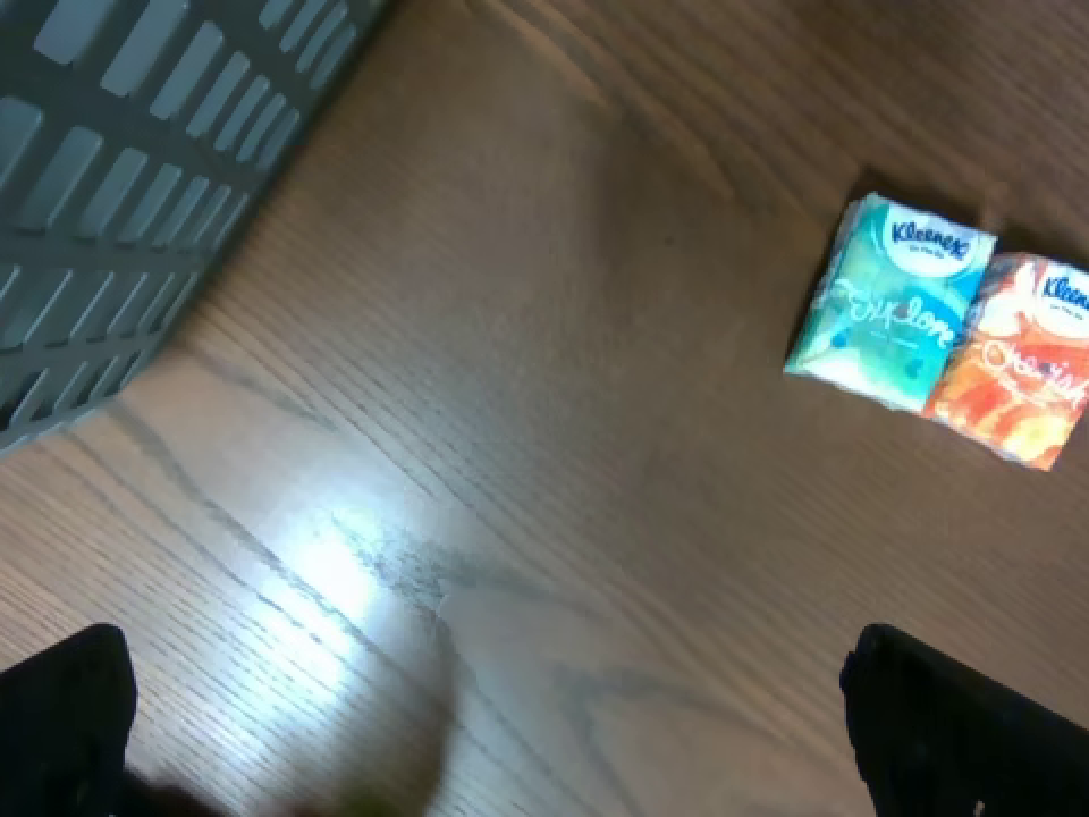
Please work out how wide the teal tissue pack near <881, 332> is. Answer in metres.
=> About 0.055 metres
